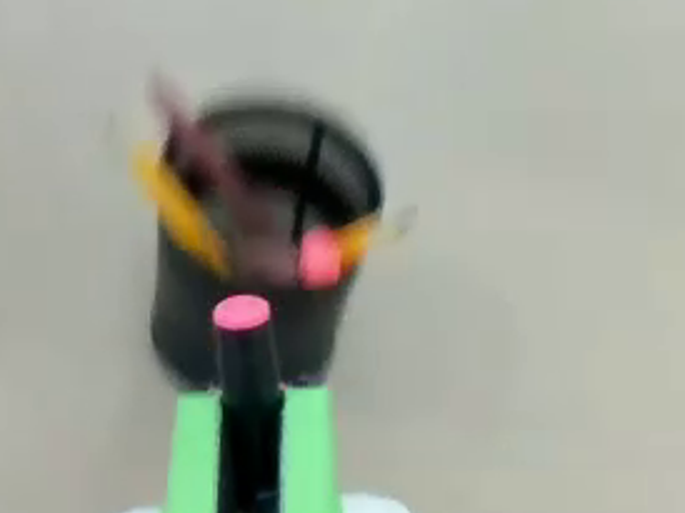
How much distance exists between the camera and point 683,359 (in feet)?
1.434

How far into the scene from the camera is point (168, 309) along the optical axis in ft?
1.135

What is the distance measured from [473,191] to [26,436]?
0.839ft

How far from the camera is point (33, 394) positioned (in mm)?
365

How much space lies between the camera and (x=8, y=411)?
1.174ft

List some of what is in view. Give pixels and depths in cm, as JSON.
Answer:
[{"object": "pen holder", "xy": [263, 246], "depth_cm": 30.7}]

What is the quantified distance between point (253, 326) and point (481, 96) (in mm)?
402

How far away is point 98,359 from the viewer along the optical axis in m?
0.380

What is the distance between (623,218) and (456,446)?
0.569 ft

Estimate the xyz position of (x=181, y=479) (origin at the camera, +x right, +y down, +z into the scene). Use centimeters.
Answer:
(-2.3, 3.2, 12.6)

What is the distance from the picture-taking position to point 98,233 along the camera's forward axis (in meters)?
0.415

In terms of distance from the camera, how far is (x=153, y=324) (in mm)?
377

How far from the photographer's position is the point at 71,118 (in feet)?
1.479

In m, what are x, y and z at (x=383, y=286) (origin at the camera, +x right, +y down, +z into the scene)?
(0.020, 0.014, 0.430)

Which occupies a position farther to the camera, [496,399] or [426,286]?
[426,286]

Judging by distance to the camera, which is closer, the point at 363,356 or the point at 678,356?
the point at 363,356

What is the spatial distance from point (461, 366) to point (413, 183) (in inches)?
4.14

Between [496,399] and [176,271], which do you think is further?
[496,399]
